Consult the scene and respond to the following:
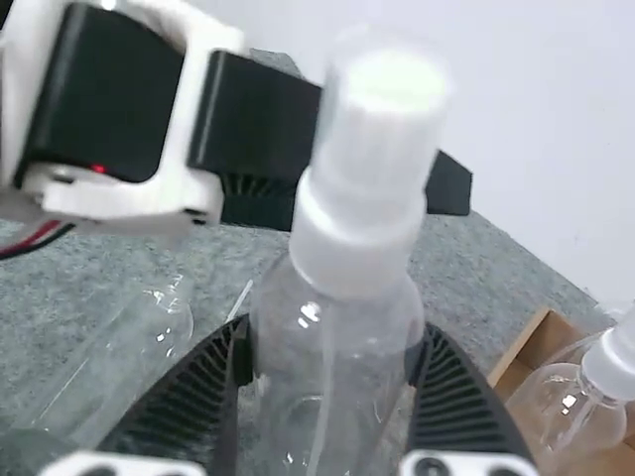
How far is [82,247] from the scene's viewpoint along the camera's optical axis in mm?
273

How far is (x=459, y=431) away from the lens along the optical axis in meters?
0.085

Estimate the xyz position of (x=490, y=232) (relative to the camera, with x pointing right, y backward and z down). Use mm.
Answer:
(164, -450, -7)

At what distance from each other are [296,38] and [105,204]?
59.9 cm

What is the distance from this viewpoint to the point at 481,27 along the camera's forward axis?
0.465 m

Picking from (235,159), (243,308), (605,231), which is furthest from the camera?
(605,231)

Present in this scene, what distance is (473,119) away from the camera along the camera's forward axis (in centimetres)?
49.1

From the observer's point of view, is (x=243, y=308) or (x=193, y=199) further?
(x=243, y=308)

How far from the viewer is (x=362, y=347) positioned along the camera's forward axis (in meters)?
0.106

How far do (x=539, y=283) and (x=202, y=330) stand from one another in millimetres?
301

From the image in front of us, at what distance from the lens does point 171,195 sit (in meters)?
0.092

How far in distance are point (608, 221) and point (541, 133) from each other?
0.106 metres

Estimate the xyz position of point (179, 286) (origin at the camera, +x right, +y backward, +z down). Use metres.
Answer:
(-0.091, -0.274, 0.029)

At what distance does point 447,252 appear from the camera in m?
0.397

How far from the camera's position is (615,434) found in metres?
0.184

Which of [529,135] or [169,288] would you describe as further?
[529,135]

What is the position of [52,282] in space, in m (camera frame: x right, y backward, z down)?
(-0.152, -0.249, 0.024)

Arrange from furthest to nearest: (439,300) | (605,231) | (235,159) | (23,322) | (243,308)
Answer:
(605,231), (439,300), (243,308), (23,322), (235,159)

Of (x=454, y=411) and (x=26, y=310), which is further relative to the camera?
(x=26, y=310)

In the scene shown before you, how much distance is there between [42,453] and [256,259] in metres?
0.162

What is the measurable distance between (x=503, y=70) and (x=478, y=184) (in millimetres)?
119

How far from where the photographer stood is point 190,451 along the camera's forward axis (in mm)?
81

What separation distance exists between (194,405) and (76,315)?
18.2 cm
